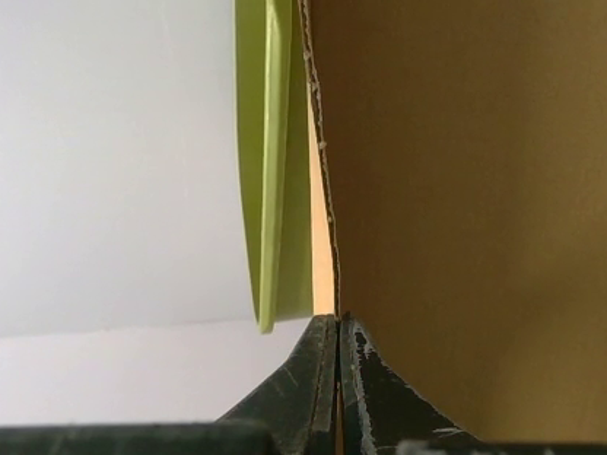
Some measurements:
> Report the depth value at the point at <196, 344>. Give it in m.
0.960 meters
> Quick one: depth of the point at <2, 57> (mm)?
587 millimeters
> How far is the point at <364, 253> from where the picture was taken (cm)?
18.0 centimeters
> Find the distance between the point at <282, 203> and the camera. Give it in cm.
36.0 centimeters
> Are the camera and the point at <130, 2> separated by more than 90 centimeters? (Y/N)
N
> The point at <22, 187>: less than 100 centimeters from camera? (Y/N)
Y
